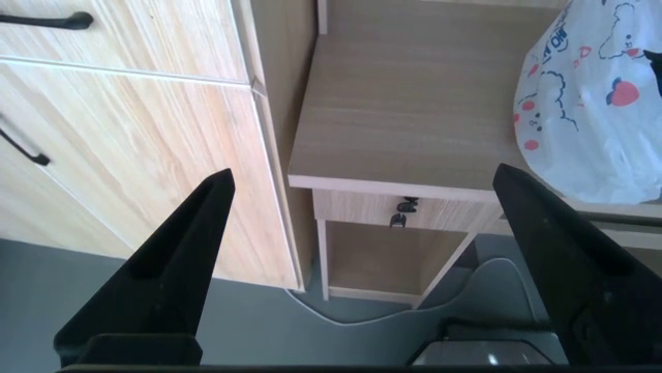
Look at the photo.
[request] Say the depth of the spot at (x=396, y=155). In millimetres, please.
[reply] Around 485 millimetres
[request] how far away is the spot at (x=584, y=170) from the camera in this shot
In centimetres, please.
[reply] Around 40.7 centimetres
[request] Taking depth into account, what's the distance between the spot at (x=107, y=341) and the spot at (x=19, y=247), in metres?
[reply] Around 1.562 metres
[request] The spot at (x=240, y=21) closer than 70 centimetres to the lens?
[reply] Yes
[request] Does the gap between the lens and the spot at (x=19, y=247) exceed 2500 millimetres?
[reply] No
